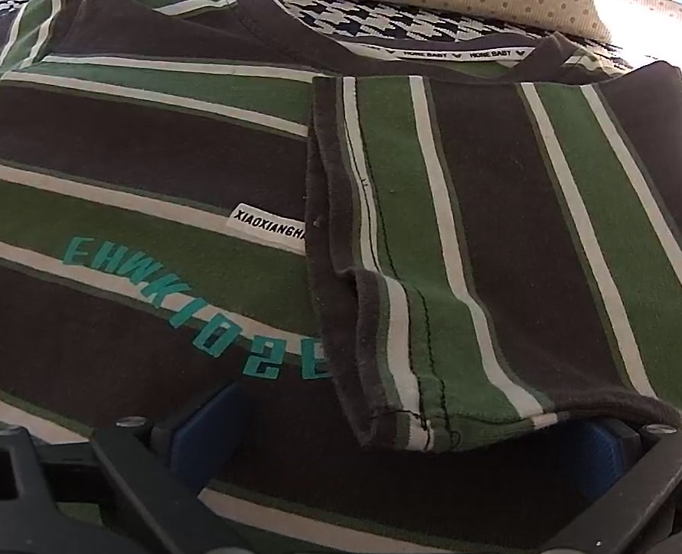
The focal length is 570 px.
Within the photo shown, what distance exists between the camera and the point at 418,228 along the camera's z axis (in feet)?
0.613

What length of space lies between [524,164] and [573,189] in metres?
0.021

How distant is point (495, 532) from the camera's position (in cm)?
12.9

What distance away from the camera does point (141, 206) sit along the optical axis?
0.193 m

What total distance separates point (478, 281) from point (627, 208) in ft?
0.209

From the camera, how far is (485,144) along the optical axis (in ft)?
0.683

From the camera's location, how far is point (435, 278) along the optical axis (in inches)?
6.86

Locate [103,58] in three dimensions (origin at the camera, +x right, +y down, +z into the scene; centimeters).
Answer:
(-11.7, -10.4, 24.6)

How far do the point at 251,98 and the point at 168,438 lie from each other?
6.44 inches

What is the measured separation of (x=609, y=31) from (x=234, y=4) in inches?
8.28

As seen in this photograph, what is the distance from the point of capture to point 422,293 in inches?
6.16

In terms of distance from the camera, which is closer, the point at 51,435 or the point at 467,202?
the point at 51,435

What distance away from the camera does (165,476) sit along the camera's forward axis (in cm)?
7.8

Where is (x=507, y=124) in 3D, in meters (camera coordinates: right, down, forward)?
(0.065, -0.061, 0.214)

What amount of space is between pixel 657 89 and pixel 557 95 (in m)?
0.046

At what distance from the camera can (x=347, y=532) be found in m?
0.131

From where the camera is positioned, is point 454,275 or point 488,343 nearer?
point 488,343

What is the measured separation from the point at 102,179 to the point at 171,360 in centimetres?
8.2

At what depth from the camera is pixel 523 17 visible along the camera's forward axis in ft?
0.950

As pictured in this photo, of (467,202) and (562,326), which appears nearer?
(562,326)

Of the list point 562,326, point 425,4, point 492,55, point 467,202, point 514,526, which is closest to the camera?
point 514,526

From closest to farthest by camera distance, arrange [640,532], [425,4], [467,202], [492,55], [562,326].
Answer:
[640,532] < [562,326] < [467,202] < [492,55] < [425,4]

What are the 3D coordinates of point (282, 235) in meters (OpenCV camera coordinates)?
(-0.019, -0.014, 0.187)
